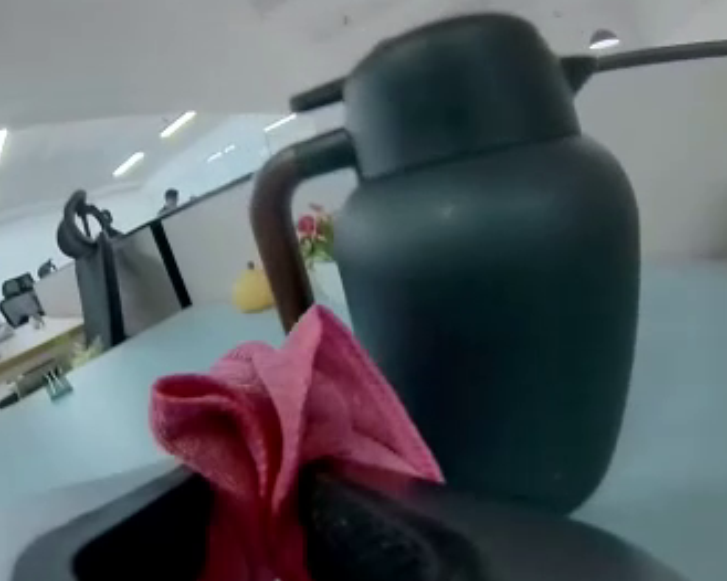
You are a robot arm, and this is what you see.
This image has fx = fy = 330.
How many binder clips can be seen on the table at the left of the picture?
There is one binder clip.
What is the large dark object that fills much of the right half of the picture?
It is a dark jug or thermos-style pitcher with a brown handle.
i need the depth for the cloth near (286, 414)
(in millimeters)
90 millimeters.
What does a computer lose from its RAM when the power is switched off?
It loses the data stored there, because ordinary RAM is volatile memory.
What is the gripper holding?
A pink cloth
